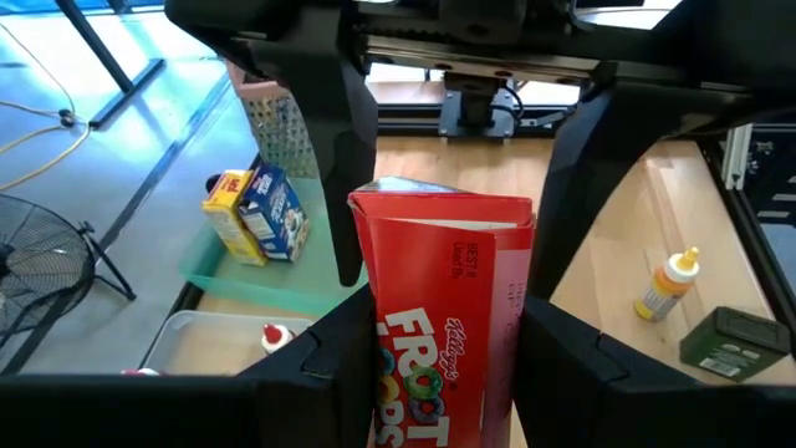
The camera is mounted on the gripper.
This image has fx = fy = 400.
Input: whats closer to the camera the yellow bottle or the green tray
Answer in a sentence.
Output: Checking the yellow bottle against the green tray, the one with less depth is the yellow bottle.
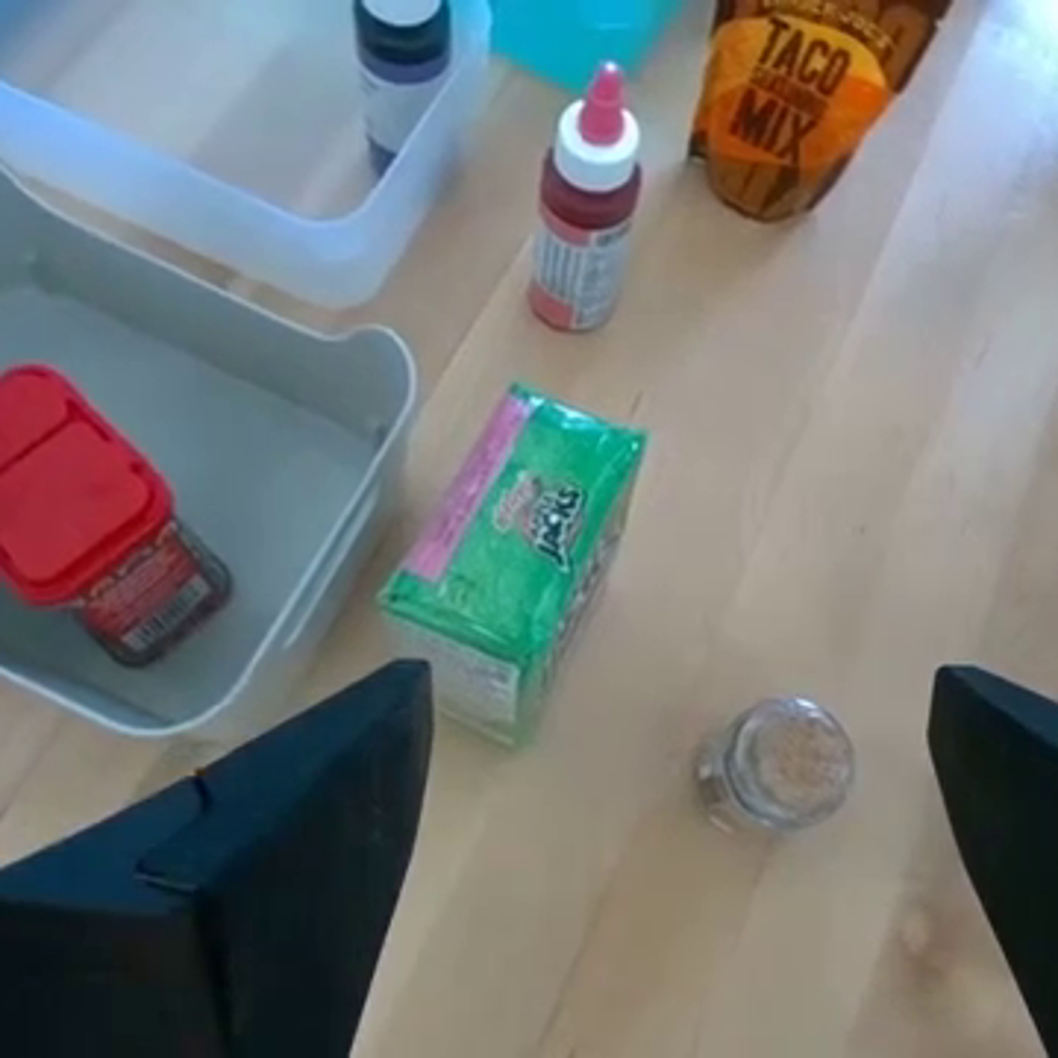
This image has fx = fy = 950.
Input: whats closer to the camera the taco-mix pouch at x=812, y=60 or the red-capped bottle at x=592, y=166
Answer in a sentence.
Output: Checking the taco-mix pouch at x=812, y=60 against the red-capped bottle at x=592, y=166, the one with less depth is the red-capped bottle.
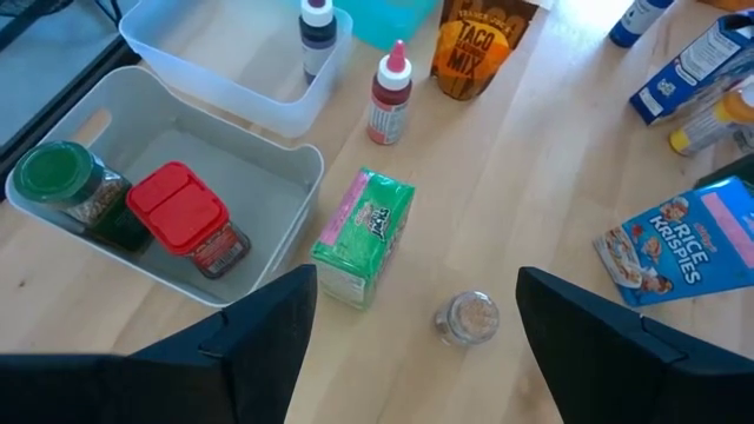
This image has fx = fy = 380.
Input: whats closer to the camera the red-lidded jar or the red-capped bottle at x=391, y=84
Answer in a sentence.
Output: Checking the red-lidded jar against the red-capped bottle at x=391, y=84, the one with less depth is the red-lidded jar.
